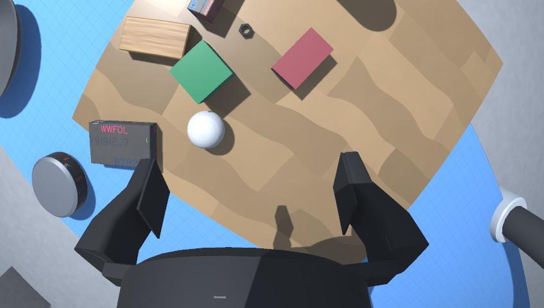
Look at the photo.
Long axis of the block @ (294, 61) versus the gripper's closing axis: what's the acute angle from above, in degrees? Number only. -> 45
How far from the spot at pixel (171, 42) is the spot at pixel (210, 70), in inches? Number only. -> 2.3
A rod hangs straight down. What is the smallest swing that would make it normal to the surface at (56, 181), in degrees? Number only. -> 0
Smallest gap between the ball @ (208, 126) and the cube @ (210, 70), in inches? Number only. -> 0.3
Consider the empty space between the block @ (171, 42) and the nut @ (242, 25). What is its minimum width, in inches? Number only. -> 1.9
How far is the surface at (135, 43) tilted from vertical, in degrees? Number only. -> 90
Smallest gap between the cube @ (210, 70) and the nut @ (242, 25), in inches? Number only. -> 1.3
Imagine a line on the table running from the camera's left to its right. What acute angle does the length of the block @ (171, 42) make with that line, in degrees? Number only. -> 14
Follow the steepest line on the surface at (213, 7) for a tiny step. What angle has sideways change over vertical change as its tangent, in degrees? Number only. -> 1
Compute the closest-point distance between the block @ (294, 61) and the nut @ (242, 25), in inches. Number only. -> 1.6
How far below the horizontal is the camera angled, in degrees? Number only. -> 75
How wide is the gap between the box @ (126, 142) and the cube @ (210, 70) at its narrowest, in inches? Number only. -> 2.4
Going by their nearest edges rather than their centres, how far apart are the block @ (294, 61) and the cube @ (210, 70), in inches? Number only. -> 1.5
